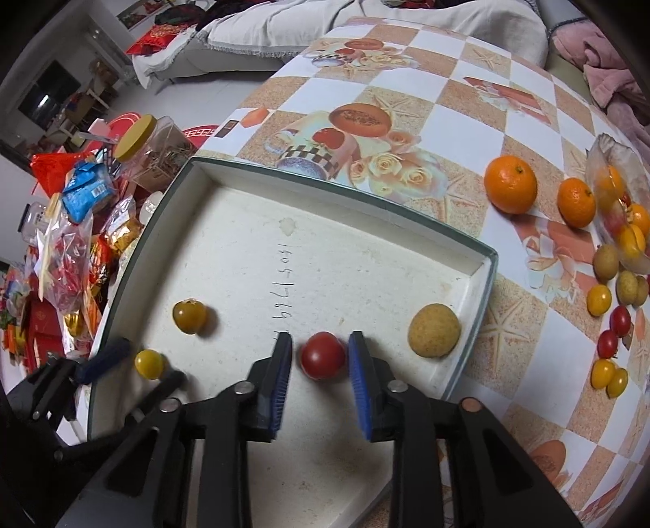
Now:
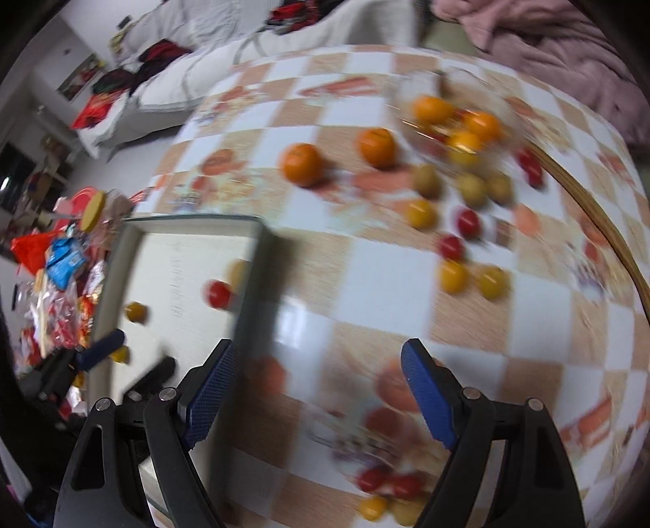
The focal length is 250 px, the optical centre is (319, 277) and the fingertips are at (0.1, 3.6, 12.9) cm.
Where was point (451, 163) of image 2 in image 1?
[622, 251]
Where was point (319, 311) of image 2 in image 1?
[504, 392]
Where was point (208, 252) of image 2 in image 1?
[354, 257]
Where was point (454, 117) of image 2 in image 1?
[622, 198]
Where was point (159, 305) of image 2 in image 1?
[238, 314]
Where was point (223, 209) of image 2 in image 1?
[379, 192]
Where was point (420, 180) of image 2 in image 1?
[607, 261]
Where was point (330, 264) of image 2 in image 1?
[524, 334]
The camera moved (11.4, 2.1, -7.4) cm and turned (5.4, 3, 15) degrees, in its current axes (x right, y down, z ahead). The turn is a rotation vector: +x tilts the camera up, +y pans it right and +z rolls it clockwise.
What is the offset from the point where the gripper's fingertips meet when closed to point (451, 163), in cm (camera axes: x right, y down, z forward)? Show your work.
Same point in image 1: (622, 251)
Lens distortion: too large to triangulate
Depth by eye ≈ 15.9 cm
Right of the camera ≈ 10.3 cm
Down from the camera ≈ -8.8 cm
Offset = (right, down, depth) − fingertips = (10.3, -8.8, 15.9) − (0.1, 3.6, 12.9) = (10.2, -12.4, 3.0) cm
Between the fingers? no
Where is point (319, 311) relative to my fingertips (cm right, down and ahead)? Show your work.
Same point in image 1: (504, 392)
Lens distortion: too large to triangulate
Depth by eye ≈ 17.9 cm
Right of the camera = (x − centre x) × depth / focal length = (319 − 319) × 17.9 / 250 = 0.0 cm
Down from the camera = (y − centre y) × depth / focal length = (311 − 277) × 17.9 / 250 = 2.4 cm
Offset = (right, down, depth) − fingertips = (0.0, 2.4, 17.9) − (0.1, 3.6, 12.9) = (-0.1, -1.2, 5.0) cm
Between the fingers? no
